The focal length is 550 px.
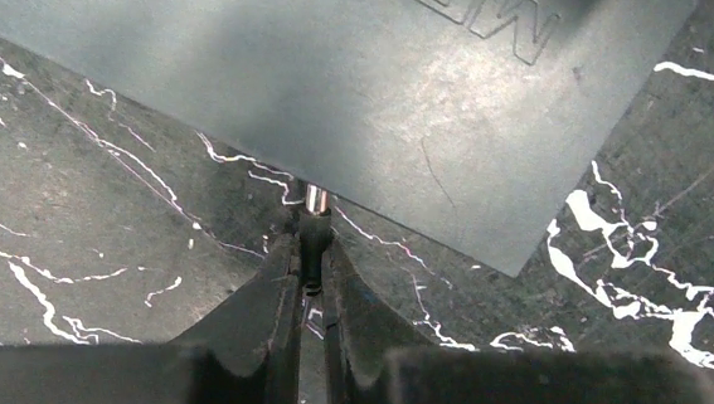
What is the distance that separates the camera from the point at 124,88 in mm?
106

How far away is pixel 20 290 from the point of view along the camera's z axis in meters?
0.144

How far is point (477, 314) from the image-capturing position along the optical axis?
6.47 inches

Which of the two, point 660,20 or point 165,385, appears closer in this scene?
point 165,385

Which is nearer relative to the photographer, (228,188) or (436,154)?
(436,154)

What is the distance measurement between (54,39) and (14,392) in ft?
0.302

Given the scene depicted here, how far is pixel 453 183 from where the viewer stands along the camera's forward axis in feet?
0.399

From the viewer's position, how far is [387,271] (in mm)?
156

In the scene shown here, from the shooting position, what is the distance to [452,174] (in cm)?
12.1

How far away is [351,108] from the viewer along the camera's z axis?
0.114 m

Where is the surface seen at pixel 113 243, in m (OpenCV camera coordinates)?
(-0.066, 0.011, 0.143)

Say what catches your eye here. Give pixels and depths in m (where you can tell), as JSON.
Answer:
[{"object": "switch", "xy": [300, 15], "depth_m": 0.106}, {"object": "thin black plug", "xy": [314, 254]}]

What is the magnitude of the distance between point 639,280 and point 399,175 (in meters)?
0.092

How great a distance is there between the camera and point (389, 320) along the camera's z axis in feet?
0.298

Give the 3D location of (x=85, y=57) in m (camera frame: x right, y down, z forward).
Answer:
(-0.054, -0.029, 0.103)

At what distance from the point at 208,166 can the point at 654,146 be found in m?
0.120

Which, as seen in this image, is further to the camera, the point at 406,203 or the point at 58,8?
the point at 406,203

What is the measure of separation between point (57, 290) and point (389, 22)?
0.375 feet
